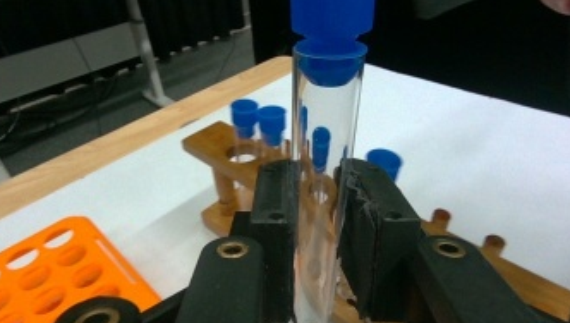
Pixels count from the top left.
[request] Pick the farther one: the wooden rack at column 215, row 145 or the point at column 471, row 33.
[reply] The point at column 471, row 33.
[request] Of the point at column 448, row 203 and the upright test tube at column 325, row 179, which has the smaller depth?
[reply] The upright test tube at column 325, row 179.
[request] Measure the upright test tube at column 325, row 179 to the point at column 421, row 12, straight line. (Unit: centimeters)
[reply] 11.0 cm.
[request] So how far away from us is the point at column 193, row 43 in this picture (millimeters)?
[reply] 2454 mm.
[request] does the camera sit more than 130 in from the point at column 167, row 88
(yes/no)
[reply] No.
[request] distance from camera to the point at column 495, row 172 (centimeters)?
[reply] 34.6 cm.
